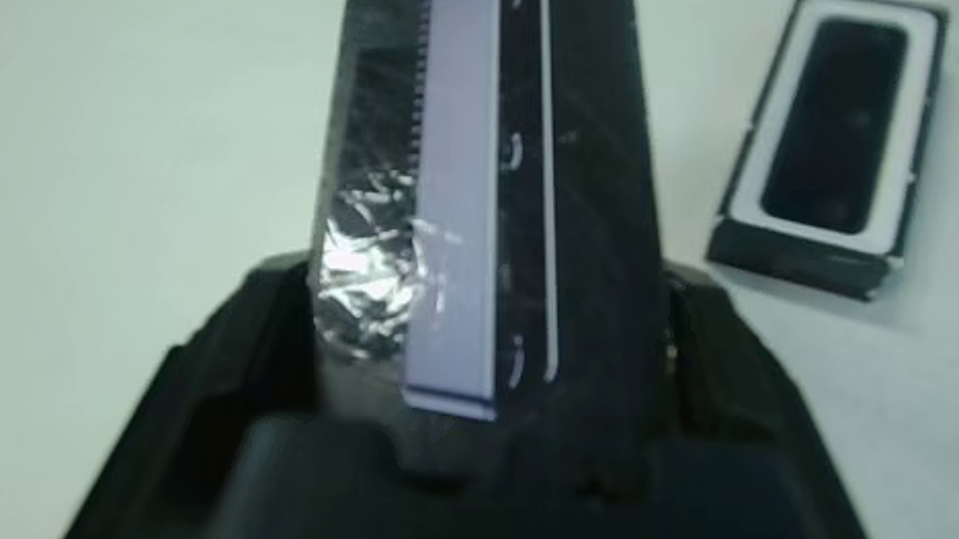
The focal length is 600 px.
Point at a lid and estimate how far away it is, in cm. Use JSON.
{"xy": [480, 175], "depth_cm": 9.7}
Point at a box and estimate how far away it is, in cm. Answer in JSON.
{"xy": [777, 113], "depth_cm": 19.6}
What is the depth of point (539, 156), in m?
0.098
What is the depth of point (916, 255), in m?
0.187
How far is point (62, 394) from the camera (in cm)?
22.9
